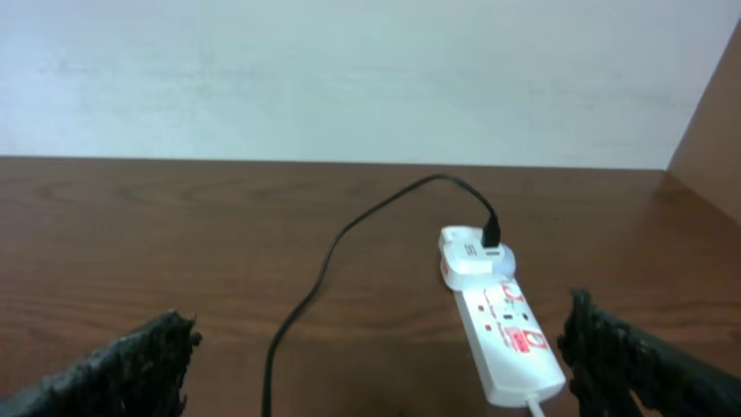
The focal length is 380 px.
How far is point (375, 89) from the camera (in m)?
0.573
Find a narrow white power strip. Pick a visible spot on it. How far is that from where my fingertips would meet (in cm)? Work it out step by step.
Where the fingertips would meet: at (366, 345), depth ≈ 9.5 cm
Narrow white power strip: at (521, 374), depth ≈ 30.0 cm
Ahead = object depth - fingertip depth = 30.0 - 9.5 = 20.5 cm
Right of the fingertips ≈ 12.4 cm
Down from the fingertips ≈ 10.0 cm
Total distance = √(ahead² + right² + down²) = √(20.5² + 12.4² + 10.0²) = 26.0 cm
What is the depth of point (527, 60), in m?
0.559
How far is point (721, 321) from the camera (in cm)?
37.9
